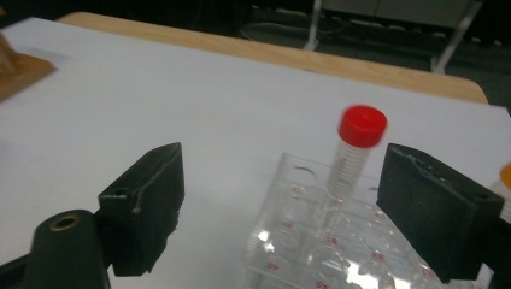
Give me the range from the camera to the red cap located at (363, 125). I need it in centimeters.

approx. 11.7 cm

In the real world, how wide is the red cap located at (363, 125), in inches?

approx. 0.7 in

